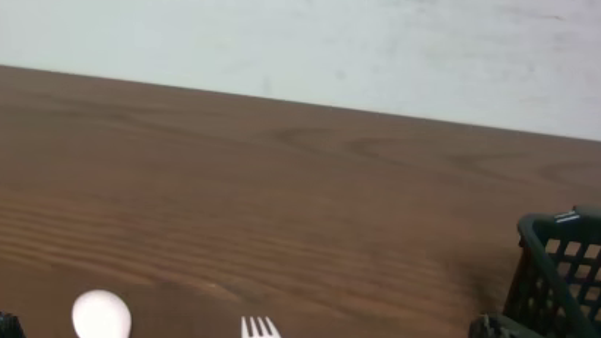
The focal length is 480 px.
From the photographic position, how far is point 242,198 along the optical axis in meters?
0.420

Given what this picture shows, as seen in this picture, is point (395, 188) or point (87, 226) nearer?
point (87, 226)

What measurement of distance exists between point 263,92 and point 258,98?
0.011 metres

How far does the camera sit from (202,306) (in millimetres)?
309

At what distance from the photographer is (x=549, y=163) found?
0.557 metres

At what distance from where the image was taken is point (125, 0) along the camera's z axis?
54.8 cm

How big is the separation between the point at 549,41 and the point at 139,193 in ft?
1.540

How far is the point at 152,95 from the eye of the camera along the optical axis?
58.1 centimetres

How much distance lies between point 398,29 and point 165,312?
0.406 metres

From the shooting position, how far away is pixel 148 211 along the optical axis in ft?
1.261

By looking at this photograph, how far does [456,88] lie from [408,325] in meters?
0.348

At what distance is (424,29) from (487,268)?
0.286 meters

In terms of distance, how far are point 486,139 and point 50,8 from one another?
21.75 inches

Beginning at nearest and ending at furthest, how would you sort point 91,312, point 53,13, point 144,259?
point 91,312 → point 144,259 → point 53,13

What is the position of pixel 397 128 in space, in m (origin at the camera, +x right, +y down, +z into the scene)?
(0.112, -0.049, 0.583)

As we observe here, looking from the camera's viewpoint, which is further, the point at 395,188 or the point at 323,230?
the point at 395,188

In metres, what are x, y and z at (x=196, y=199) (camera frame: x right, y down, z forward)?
(-0.091, 0.027, 0.408)

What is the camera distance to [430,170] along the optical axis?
1.671 feet

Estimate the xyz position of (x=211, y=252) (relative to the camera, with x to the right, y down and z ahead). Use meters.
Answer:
(-0.068, 0.063, 0.354)

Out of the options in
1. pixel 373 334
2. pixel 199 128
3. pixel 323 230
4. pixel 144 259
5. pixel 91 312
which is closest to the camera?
pixel 91 312

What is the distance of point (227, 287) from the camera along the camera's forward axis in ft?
1.075

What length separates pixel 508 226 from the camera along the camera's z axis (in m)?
0.445

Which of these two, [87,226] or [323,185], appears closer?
[87,226]
